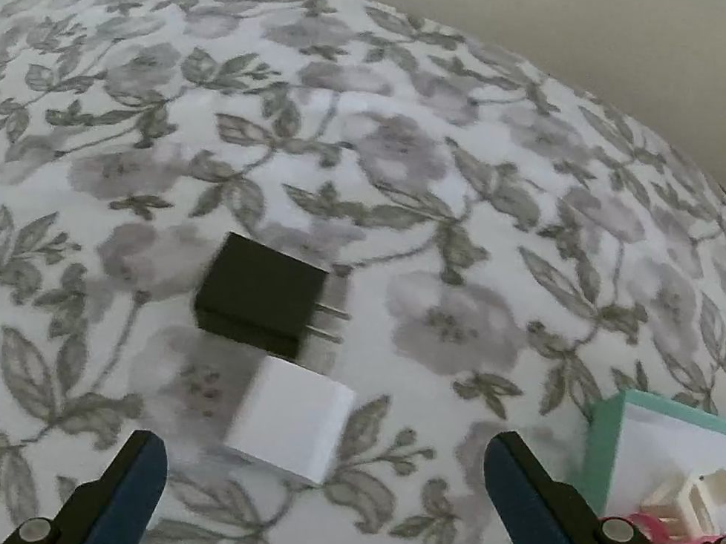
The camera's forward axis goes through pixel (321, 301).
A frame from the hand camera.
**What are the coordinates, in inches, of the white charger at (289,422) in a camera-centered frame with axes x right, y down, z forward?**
(-0.5, 1.7, 6.9)

